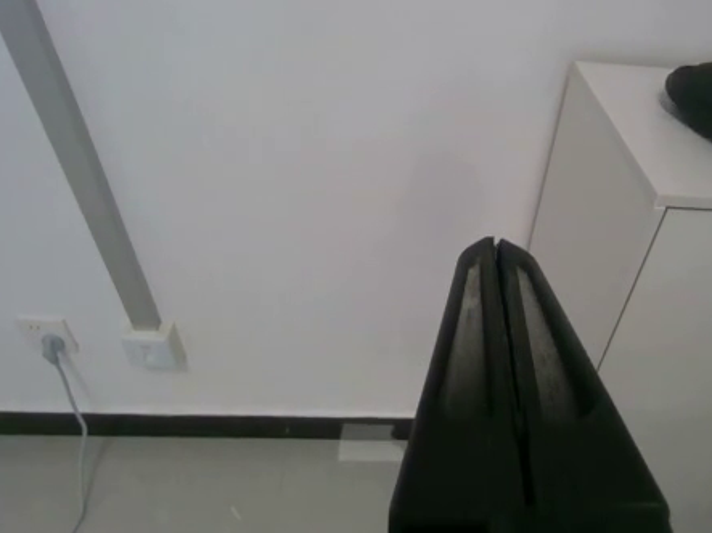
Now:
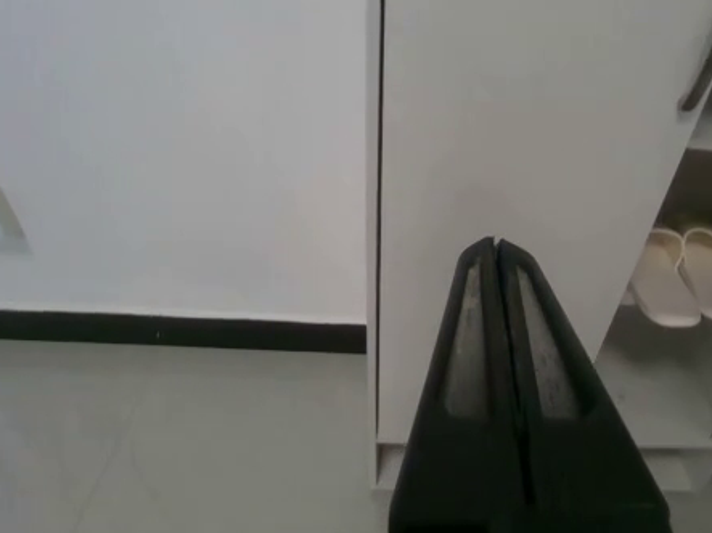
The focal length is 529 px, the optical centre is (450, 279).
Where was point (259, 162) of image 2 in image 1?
[411, 303]
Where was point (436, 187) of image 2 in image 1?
[642, 408]
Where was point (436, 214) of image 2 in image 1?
[636, 423]
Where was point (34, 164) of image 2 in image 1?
[211, 308]
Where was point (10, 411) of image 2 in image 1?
[174, 509]
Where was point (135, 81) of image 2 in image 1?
[315, 248]
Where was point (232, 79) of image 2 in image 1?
[401, 245]
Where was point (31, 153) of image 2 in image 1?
[211, 301]
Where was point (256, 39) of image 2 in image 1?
[429, 217]
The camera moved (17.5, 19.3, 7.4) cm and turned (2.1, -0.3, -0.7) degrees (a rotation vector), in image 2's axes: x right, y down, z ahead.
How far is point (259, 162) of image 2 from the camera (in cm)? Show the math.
Same point in image 1: (411, 303)
Lens distortion: small
Corrected for the turn = (411, 303) rotated by (-2.1, 0.3, 0.7) degrees = (413, 322)
Shift in y = 322 − 162 = 160 px
Pixels from centre = 322 − 279 = 43 px
Depth = (focal length × move down − pixels from centre × move ahead) ÷ shift = (529 × 19.3 − 43 × 7.4) ÷ 160 = (10209.7 − 318.2) ÷ 160 = 9891.5 ÷ 160 = 61.8 cm
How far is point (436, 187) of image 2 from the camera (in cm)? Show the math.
Same point in image 1: (642, 408)
Lens distortion: small
Corrected for the turn = (642, 408) rotated by (-2.1, 0.3, 0.7) degrees = (645, 431)
Shift in y = 431 − 187 = 244 px
Pixels from centre = 431 − 279 = 152 px
Depth = (focal length × move down − pixels from centre × move ahead) ÷ shift = (529 × 19.3 − 152 × 7.4) ÷ 244 = (10209.7 − 1124.8) ÷ 244 = 9084.9 ÷ 244 = 37.2 cm
